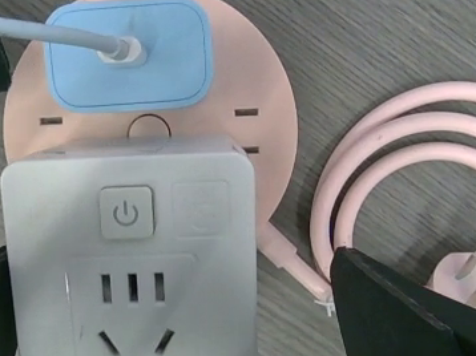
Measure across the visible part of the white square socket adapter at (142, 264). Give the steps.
True size ≈ 5.7 cm
Edges: (10, 267), (256, 262)
Size in pixels = √((256 - 10)² + (267 - 262)²) = 246 px
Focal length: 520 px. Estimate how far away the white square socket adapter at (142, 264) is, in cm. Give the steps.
Depth = focal length × true size / size in pixels = 520 × 5.7 / 246 = 12.0 cm
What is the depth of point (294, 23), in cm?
19.6
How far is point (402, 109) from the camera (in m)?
0.194
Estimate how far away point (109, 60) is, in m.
0.126
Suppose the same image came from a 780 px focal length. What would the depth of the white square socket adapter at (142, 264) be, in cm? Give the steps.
Depth = focal length × true size / size in pixels = 780 × 5.7 / 246 = 18.1 cm
